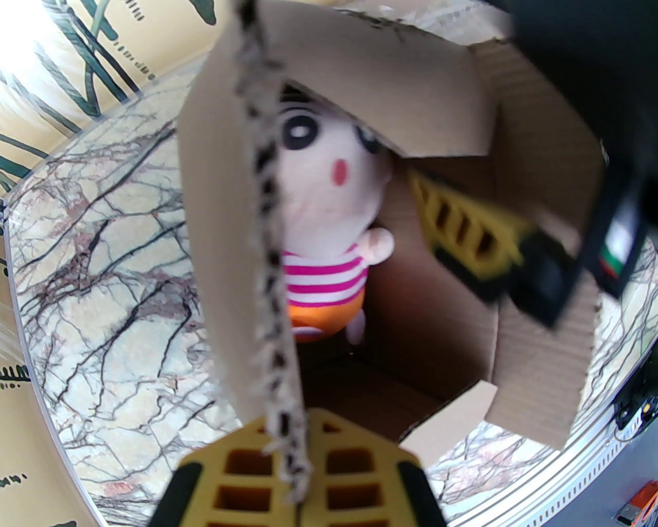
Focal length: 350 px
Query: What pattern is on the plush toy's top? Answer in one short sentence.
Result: The top has pink and white horizontal stripes.
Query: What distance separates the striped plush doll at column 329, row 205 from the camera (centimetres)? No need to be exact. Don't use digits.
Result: Nineteen centimetres.
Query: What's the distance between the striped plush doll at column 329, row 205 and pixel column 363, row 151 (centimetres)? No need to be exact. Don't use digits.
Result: Four centimetres.
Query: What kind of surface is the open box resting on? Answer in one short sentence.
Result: It is resting on a pale, marble-patterned surface with dark veins.
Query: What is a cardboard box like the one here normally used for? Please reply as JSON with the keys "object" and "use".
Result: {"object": "cardboard box", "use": "storing, packing or shipping things"}
